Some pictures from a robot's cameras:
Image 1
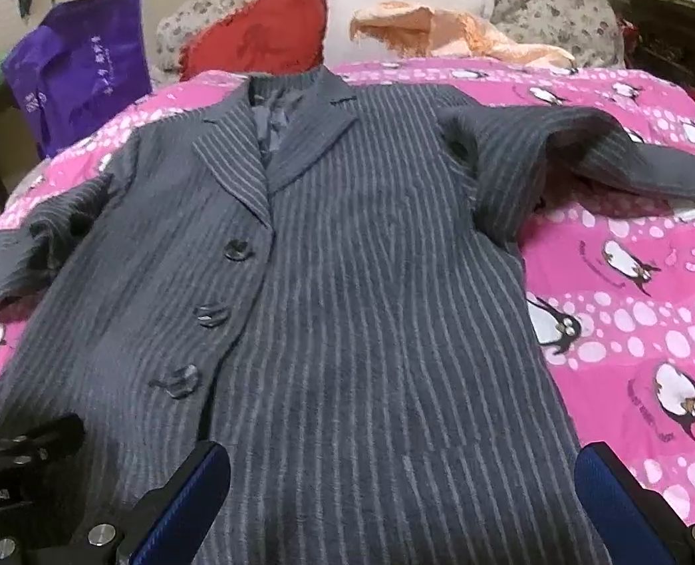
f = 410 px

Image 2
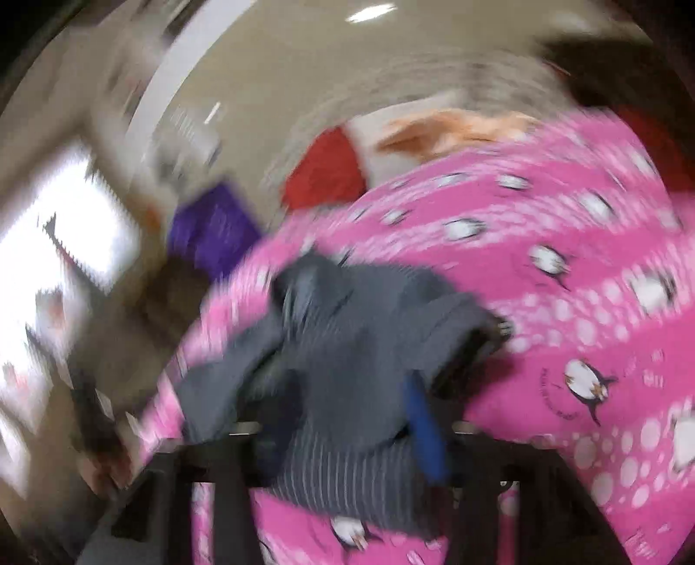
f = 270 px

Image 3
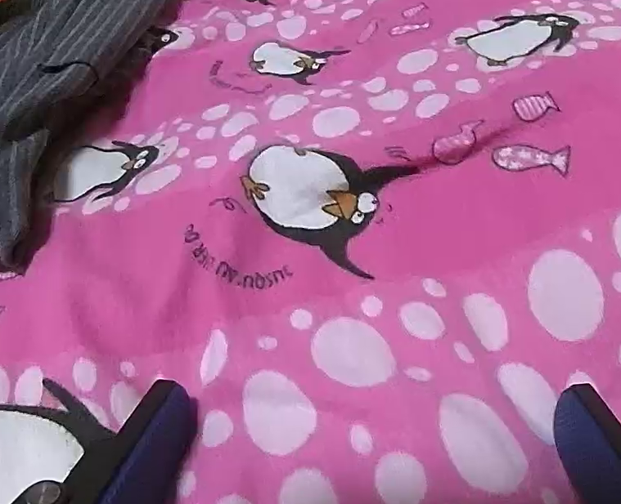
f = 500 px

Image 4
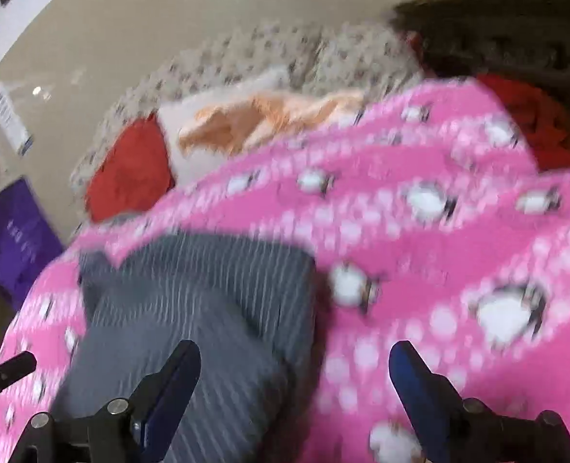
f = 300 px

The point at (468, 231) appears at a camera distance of 21.7 centimeters.
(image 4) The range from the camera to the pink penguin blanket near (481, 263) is 18.8 centimeters.
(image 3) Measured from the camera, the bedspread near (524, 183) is 13.5 centimeters away.
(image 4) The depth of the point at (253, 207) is 33.7 centimeters.
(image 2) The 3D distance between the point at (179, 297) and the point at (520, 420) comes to 292.3 centimeters.
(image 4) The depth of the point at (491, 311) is 15.7 centimeters.
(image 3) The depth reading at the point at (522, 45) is 17.9 centimeters.
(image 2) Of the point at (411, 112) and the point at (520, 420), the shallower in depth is the point at (520, 420).
